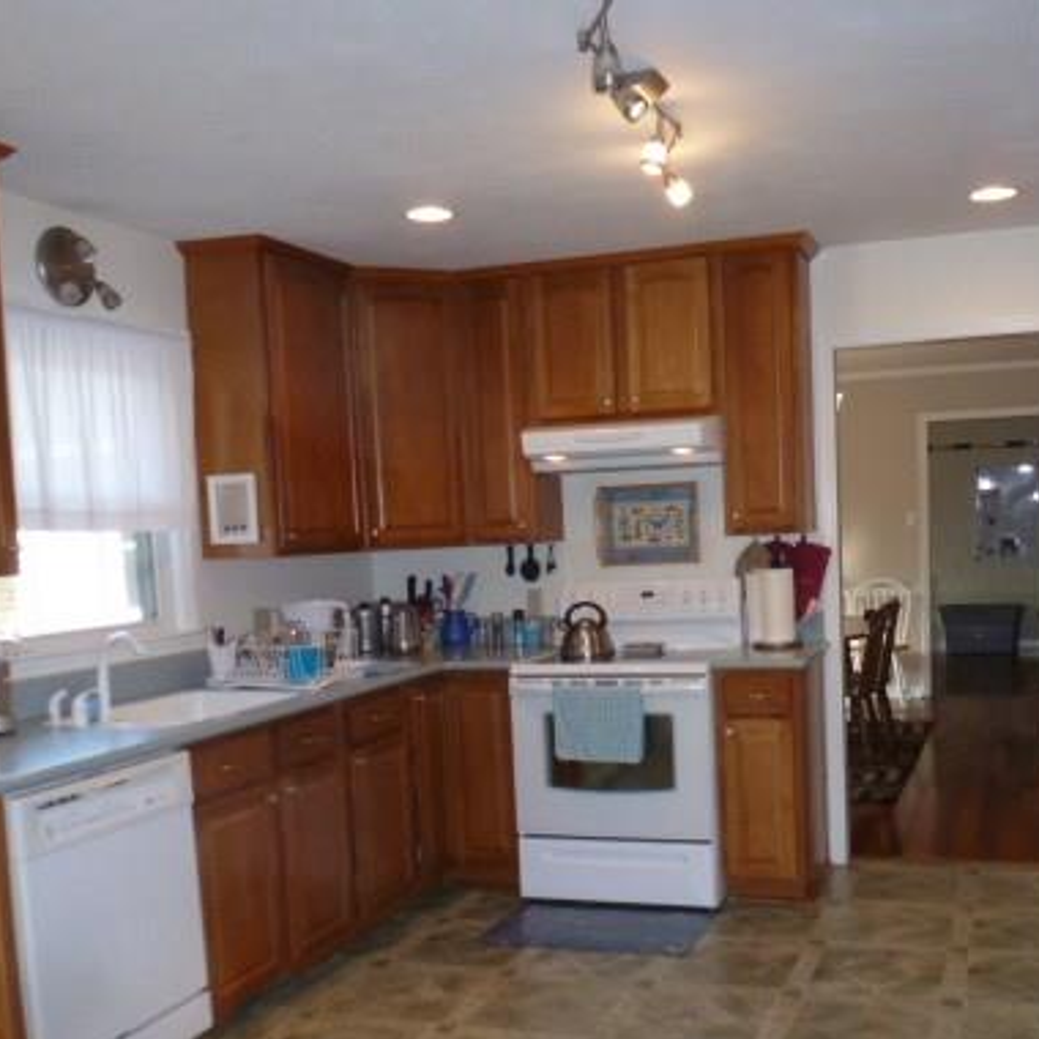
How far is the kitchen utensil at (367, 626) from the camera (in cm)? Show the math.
Edge pixels: (365, 601), (373, 659)
Real size ~ 23.8 cm
Size in pixels = sqrt((373 - 365)**2 + (659 - 601)**2) = 59 px
Focal length ~ 1210 px
Depth = focal length * real size / size in pixels = 1210 * 23.8 / 59 = 488.1 cm
